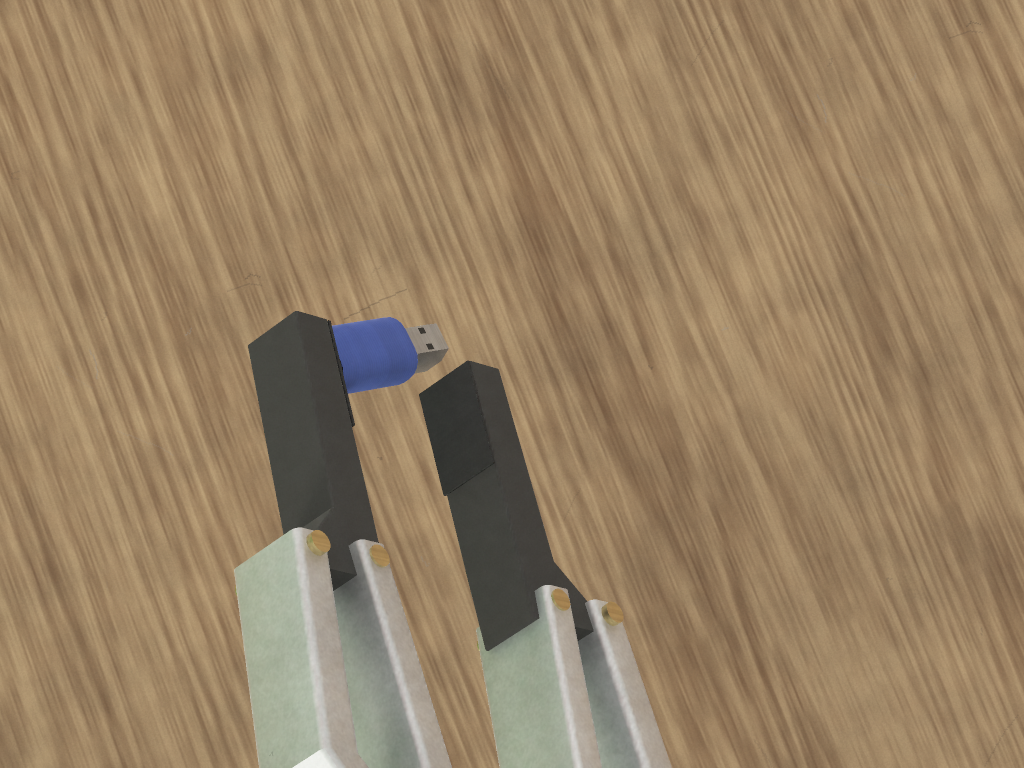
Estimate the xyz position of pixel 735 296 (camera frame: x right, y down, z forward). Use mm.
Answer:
(109, -43, 2250)

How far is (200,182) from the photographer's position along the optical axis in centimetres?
226.8

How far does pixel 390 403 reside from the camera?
7.321 feet

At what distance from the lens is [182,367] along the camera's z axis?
2.24 m

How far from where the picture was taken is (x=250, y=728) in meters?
2.18

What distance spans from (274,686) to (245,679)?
1.37m

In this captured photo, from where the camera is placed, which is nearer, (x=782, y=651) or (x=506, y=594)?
(x=506, y=594)

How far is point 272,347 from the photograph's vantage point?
0.87 m

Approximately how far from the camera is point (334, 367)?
0.87 meters

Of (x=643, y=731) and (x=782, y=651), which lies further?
(x=782, y=651)

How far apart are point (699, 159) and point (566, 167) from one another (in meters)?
0.07

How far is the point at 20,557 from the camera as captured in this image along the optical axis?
7.238 feet

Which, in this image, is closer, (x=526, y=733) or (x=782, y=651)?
(x=526, y=733)

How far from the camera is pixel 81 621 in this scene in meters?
2.20

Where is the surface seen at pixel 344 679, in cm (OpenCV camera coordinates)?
(-3.0, 5.2, 81.9)

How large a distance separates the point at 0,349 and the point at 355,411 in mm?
175

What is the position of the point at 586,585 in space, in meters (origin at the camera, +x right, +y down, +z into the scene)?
(0.036, 0.096, 2.203)

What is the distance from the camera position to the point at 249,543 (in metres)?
2.21

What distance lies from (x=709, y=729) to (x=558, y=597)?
1314 mm

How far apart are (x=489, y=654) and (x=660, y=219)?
1.39 metres

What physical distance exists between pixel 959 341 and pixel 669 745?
0.25 metres
